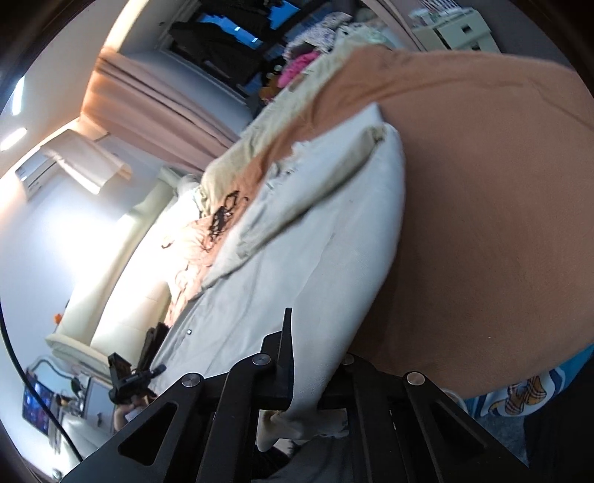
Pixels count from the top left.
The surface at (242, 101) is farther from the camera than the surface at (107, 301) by 40.7 in.
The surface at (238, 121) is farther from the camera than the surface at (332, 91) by 43.6 in.
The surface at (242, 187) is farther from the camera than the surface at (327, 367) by 38.2 in.
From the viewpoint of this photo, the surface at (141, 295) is 47.6 in away.
